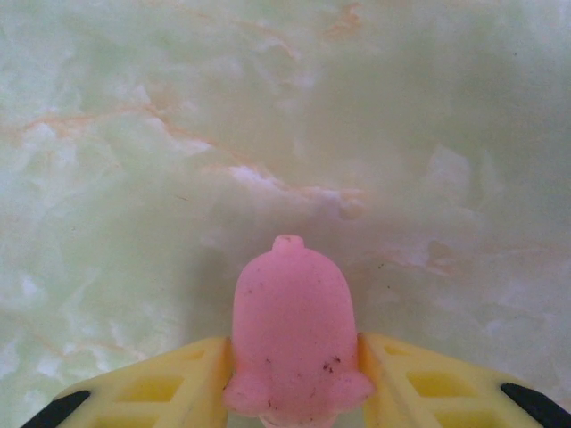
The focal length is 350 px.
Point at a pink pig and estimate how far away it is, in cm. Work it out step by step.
Pixel: (298, 378)
Edge pixels: (233, 331), (356, 331)
Span in pixels = 356 − 233 = 123 px
True span ≈ 2.8 cm
Depth = focal length × true span / span in pixels = 350 × 2.8 / 123 = 8.0 cm
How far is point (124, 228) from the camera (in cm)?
10.4
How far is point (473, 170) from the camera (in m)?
0.105
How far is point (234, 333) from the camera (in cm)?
8.1
